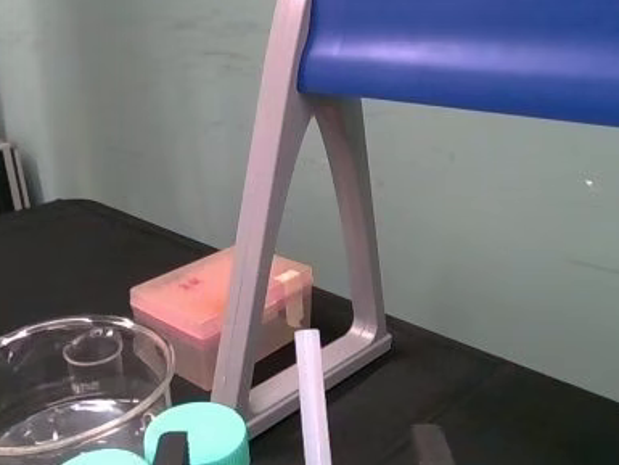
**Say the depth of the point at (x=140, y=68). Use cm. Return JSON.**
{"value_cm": 117.2}

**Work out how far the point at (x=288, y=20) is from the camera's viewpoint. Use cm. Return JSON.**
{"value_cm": 33.4}

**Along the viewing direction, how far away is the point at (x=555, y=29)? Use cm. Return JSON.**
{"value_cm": 25.8}

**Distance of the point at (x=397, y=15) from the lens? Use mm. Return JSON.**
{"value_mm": 302}

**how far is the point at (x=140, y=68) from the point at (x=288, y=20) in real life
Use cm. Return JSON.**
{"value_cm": 91.4}

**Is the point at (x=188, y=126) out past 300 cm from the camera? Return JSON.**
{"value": false}

